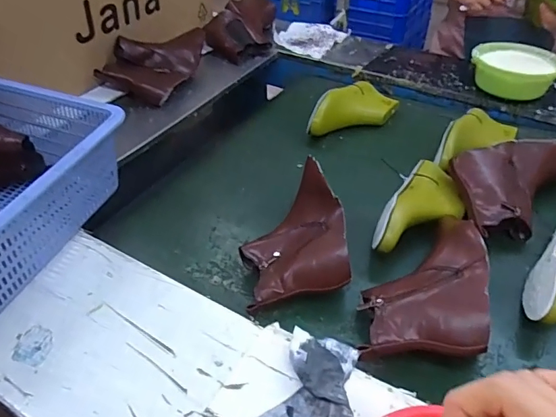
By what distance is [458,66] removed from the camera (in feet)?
3.824

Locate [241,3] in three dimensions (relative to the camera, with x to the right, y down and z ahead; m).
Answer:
(-0.100, -0.570, 1.254)

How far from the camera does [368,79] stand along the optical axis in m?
1.118

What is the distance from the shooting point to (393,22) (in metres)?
2.322

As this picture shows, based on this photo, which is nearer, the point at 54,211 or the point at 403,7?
the point at 54,211

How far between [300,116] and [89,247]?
1.937ft

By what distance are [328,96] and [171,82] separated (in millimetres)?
368

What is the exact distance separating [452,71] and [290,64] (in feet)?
1.366

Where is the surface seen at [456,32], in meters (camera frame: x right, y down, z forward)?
(0.494, -0.486, 1.247)

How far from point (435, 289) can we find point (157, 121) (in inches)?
26.74

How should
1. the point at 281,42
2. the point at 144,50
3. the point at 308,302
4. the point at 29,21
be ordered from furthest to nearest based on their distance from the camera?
the point at 281,42 > the point at 144,50 > the point at 29,21 > the point at 308,302

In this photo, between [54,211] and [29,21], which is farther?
[29,21]

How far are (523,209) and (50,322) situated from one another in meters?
0.718

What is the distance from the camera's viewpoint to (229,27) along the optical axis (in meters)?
1.200

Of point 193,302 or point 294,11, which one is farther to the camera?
point 294,11

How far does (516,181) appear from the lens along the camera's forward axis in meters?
0.739

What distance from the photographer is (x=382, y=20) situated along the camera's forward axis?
2.313 m

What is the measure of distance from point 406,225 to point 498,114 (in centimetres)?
50.1

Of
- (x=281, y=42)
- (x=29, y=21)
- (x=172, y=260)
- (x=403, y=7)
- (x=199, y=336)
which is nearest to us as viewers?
(x=199, y=336)

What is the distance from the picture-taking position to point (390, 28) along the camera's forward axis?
2.331 m

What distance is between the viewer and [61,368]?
0.545 m

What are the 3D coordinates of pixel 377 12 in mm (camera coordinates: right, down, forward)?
(513, -1011, 2325)

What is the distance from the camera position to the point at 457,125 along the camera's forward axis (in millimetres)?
861
